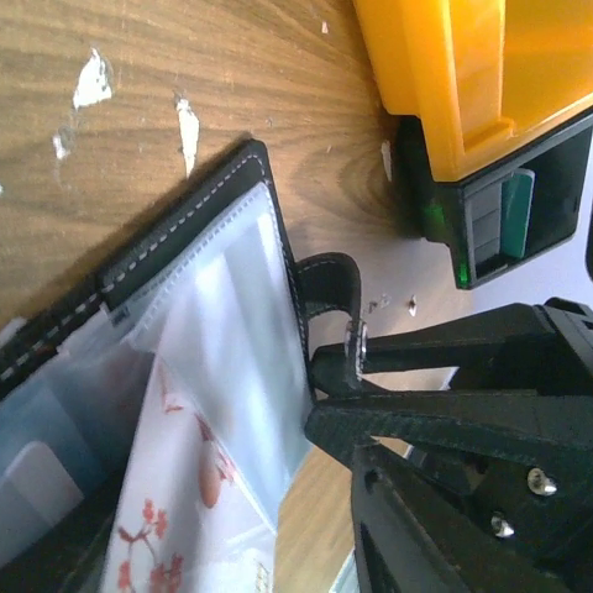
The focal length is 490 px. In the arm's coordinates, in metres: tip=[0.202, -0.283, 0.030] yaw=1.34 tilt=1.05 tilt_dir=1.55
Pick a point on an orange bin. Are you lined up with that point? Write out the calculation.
Orange bin: pixel (493, 73)
Where the gripper would land if it went straight down: (214, 459)
Offset right in the image ~ 0.104 m
Offset up in the image ~ 0.086 m
Image right, in the arm's axes = (cos(yaw), sin(yaw)) = (cos(1.34), sin(1.34)) = (0.229, 0.973)
Image up, in the arm's axes = (-sin(yaw), cos(yaw)) = (-0.973, 0.229)
Move = offset right * image right + offset up * image up = 0.104 * (0.229, 0.973) + 0.086 * (-0.973, 0.229) = (-0.060, 0.121) m
New position = tip + move = (0.202, -0.283) + (-0.060, 0.121) = (0.142, -0.162) m
Distance to move = sqrt((-0.060)**2 + 0.121**2) = 0.135 m
Lined up (within 0.02 m)? 0.135 >= 0.02, so no
